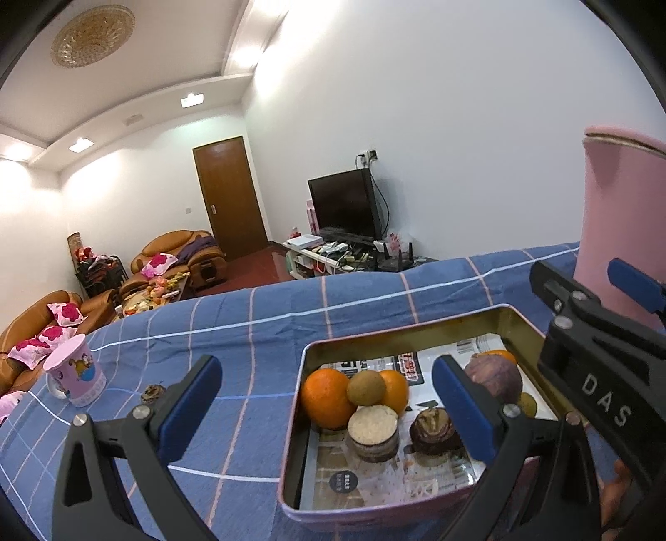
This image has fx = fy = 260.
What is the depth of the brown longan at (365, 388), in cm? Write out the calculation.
Physical size ~ 2.7 cm
Opposite edges: (346, 388), (386, 388)
Size in pixels = 386 - 346 = 40 px
Distance = focal length * physical size / size in pixels = 260 * 2.7 / 40 = 17.6 cm
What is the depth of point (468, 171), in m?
0.939
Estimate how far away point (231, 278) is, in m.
3.349
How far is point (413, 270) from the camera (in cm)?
28.2
